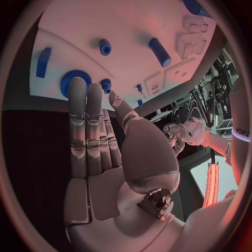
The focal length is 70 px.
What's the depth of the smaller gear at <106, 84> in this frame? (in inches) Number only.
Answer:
5
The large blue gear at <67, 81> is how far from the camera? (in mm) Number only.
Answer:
84
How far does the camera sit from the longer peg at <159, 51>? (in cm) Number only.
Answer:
7
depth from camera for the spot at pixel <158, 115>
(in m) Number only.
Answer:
1.50
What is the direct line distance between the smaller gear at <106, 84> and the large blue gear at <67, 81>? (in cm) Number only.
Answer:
7
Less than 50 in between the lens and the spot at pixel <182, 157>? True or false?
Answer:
false
